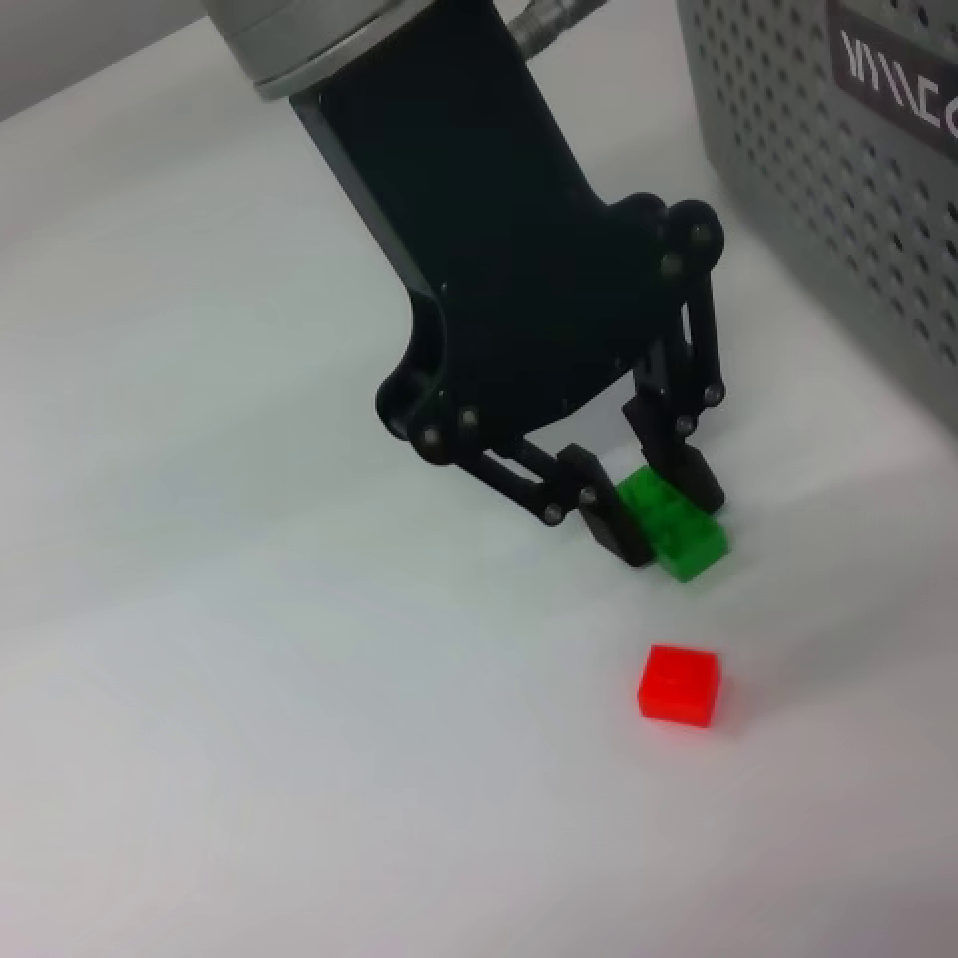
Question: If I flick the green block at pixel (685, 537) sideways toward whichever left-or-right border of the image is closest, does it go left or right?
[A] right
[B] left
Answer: [A]

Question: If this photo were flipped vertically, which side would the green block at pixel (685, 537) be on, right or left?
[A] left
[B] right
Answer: [B]

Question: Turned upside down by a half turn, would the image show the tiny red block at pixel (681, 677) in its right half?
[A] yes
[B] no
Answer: [B]

